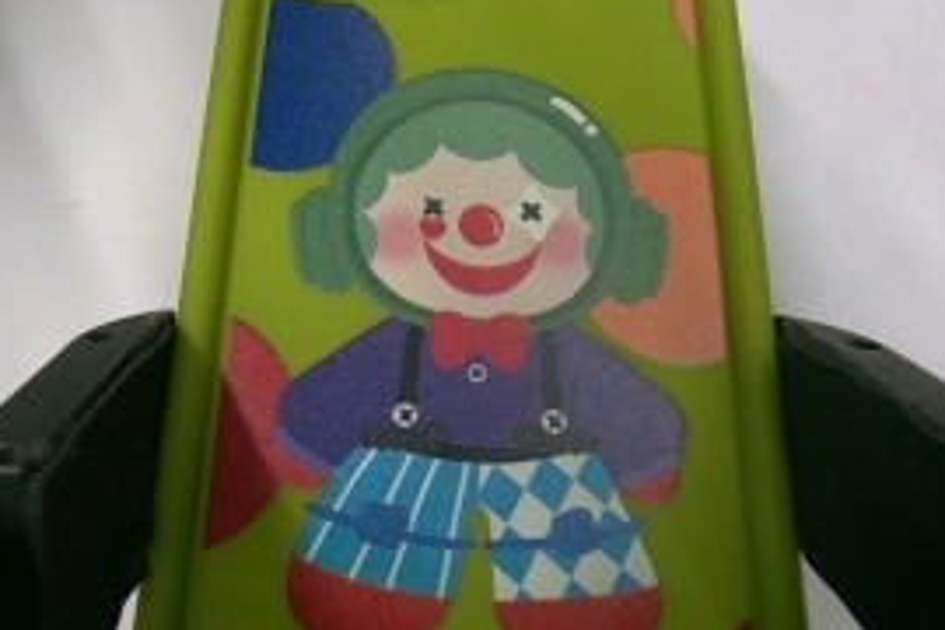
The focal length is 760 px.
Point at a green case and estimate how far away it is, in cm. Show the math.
Position in the image: (477, 533)
Opposite edges: (183, 297), (764, 297)
Size in the image = 764 − 183 = 581 px
Physical size ≈ 6.4 cm
Depth = focal length × physical size ÷ size in the image = 760 × 6.4 ÷ 581 = 8.4 cm
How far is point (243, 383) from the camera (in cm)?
8.3
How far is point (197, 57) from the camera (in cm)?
16.4
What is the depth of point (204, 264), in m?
0.09
